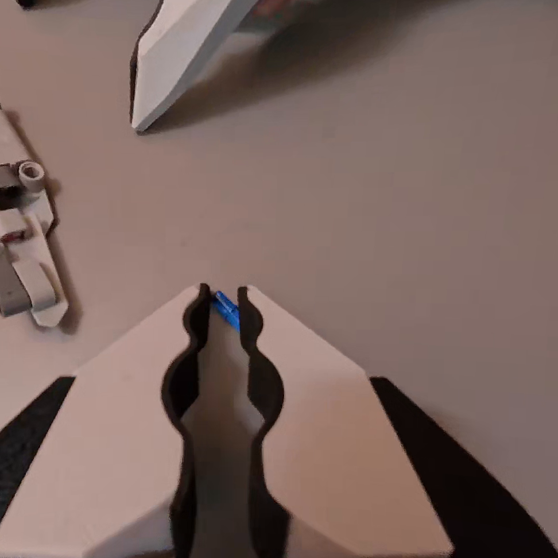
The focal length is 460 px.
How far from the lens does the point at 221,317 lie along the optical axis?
152 millimetres

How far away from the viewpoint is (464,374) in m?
0.159

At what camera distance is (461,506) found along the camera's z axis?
0.070m

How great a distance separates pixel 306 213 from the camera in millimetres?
172

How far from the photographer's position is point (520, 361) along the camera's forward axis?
0.538ft

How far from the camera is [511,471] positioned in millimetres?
149

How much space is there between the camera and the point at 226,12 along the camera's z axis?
0.485ft

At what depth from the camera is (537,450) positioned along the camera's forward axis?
0.153 m
